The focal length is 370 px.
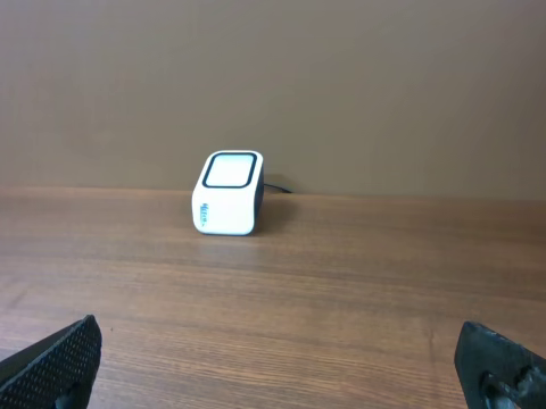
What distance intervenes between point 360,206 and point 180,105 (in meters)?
0.341

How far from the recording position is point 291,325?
1.185 ft

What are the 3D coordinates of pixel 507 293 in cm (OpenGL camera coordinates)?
(24.8, -9.4, -38.2)

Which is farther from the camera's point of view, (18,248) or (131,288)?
(18,248)

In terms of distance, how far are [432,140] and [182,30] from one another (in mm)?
421

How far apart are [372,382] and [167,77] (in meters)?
0.530

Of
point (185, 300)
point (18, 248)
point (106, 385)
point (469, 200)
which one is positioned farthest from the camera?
point (469, 200)

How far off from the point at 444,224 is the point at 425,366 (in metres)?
0.265

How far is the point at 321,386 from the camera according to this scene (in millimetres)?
297

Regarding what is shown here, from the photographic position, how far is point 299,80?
56.3cm

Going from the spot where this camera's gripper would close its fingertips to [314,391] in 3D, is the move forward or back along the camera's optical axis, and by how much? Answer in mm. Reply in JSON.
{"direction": "forward", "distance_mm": 198}

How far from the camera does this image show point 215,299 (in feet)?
1.326

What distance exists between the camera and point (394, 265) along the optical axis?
1.443 feet

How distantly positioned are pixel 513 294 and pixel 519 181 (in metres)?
0.263

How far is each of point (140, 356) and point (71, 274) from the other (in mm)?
190

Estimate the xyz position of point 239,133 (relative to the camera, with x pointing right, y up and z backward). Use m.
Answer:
(-0.056, 0.120, -0.622)

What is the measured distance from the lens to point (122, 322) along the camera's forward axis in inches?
14.92

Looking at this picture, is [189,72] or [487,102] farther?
[189,72]

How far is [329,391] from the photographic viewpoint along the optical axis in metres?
0.292

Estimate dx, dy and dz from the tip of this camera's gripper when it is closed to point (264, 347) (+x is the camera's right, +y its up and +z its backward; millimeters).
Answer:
(-9, -96, -242)

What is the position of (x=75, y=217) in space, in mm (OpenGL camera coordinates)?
(-327, -22, -615)

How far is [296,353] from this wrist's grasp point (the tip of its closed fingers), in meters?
0.254

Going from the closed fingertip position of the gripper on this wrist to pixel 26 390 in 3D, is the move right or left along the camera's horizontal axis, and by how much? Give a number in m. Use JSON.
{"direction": "left", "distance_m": 0.047}

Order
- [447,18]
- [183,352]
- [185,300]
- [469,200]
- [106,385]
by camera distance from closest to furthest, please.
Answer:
[106,385] < [183,352] < [185,300] < [447,18] < [469,200]

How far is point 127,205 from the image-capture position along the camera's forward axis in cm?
64.5

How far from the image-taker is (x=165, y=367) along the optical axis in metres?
0.323

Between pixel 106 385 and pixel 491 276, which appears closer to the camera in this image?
pixel 106 385
